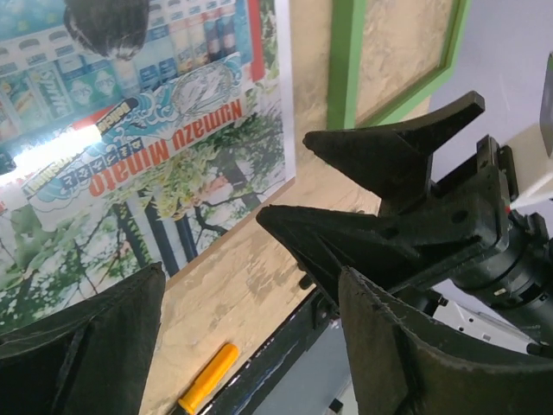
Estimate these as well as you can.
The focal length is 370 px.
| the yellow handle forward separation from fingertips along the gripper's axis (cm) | 4.1 |
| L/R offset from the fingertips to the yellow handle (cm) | 4.8 to the left |
